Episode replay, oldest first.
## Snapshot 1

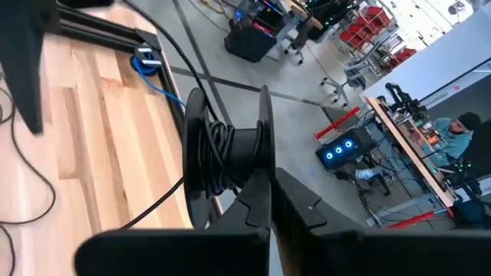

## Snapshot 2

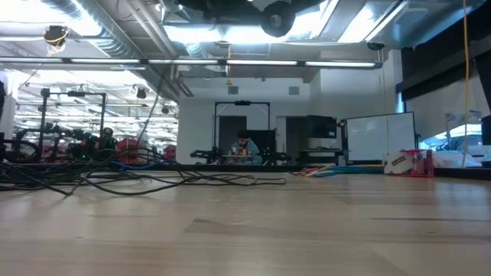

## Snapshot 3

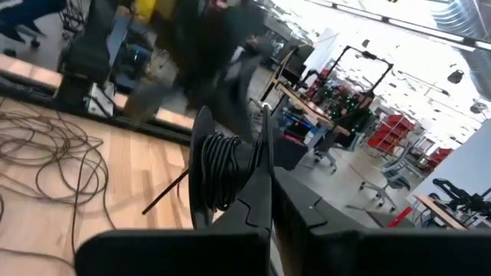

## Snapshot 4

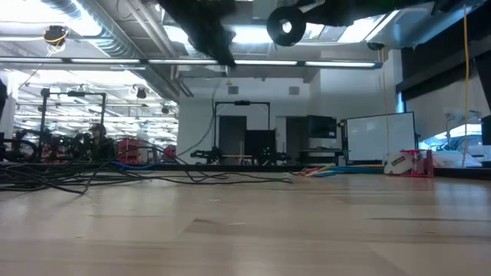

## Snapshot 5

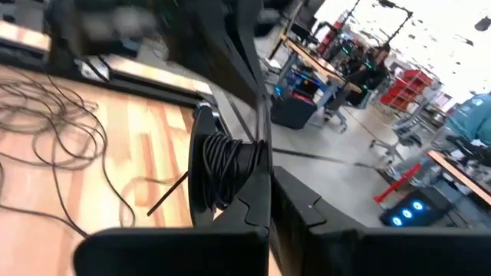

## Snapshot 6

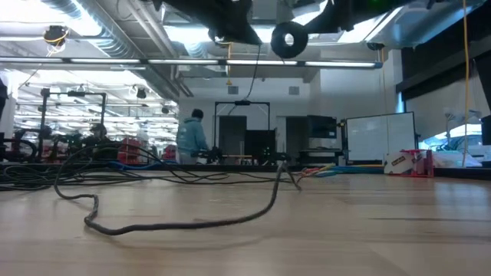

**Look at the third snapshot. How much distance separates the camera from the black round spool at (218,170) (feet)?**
Approximately 0.4 feet

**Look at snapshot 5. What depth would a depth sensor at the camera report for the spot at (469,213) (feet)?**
Approximately 8.1 feet

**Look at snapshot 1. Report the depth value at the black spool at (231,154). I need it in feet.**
Approximately 0.4 feet

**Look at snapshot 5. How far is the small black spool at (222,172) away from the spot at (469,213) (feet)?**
Approximately 11.0 feet

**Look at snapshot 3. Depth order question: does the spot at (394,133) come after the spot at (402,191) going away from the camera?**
Yes

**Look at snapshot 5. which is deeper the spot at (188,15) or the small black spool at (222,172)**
The spot at (188,15)

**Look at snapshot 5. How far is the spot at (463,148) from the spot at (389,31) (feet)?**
Approximately 5.8 feet

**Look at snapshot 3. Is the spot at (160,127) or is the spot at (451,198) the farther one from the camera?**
The spot at (451,198)

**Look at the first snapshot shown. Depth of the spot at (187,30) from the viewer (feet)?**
Approximately 8.3 feet

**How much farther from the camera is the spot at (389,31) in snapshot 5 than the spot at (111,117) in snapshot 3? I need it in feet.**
9.0 feet

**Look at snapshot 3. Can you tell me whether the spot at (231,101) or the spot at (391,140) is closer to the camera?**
The spot at (231,101)

